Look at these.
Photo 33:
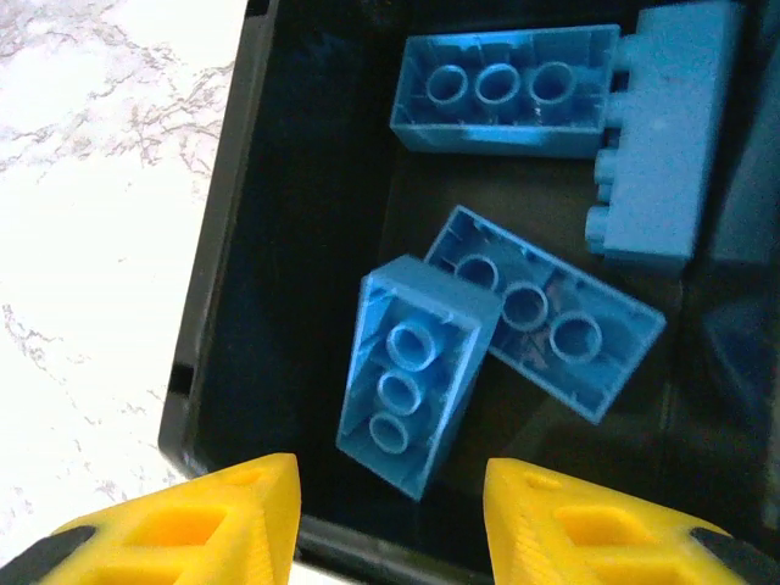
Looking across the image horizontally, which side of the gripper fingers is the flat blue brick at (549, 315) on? Right
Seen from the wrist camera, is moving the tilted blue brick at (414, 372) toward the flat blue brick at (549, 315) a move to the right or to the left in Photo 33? Right
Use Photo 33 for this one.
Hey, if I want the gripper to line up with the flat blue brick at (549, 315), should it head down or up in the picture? Up
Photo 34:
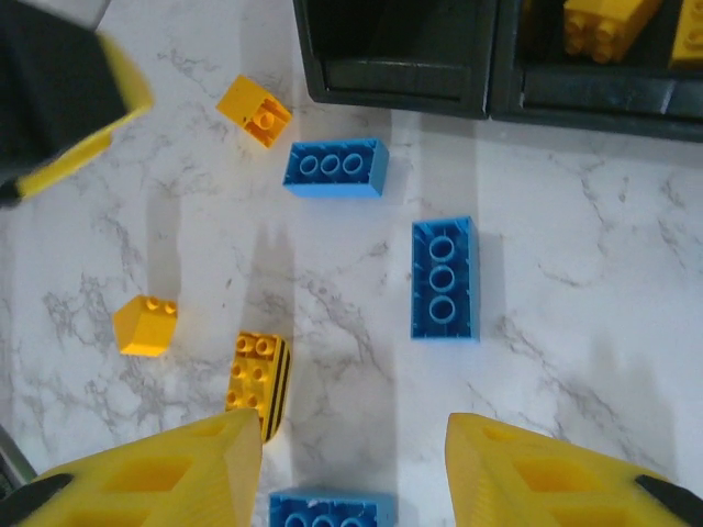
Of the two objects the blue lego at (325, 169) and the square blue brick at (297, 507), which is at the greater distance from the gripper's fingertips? The blue lego
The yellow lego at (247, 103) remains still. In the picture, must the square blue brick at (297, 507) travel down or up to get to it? Up
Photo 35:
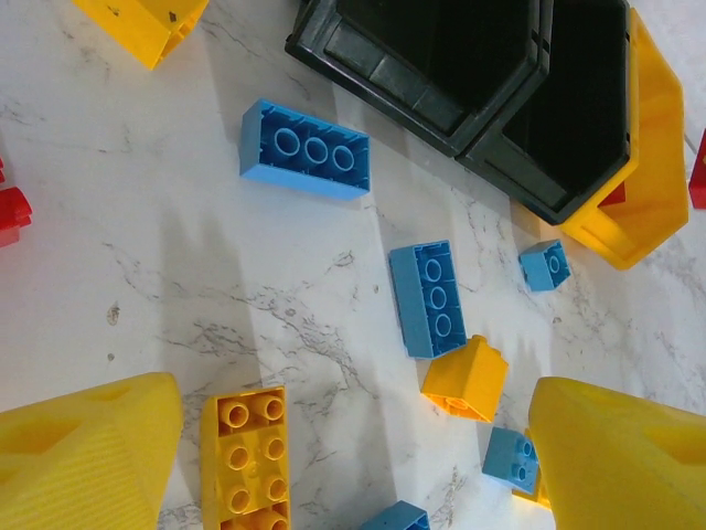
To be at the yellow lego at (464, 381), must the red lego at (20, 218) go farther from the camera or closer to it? Farther
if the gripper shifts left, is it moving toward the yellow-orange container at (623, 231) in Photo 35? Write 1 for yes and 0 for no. 0
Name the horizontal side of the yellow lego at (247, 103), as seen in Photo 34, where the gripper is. Right
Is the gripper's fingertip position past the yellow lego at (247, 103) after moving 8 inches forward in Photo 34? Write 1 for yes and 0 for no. 0
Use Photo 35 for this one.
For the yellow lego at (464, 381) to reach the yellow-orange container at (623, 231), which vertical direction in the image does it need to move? Up
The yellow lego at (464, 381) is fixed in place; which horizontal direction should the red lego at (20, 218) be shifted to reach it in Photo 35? Right
